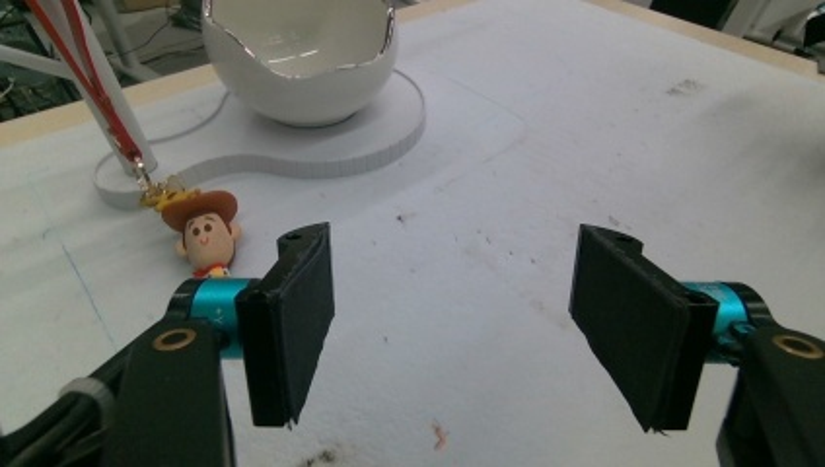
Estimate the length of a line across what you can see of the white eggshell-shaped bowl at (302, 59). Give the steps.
Physical size ≈ 12.2 cm
Edge pixels: (213, 63), (394, 63)
Size in the image = 394 - 213 = 181 px
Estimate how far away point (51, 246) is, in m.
0.250
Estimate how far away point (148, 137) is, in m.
0.319
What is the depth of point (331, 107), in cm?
29.2
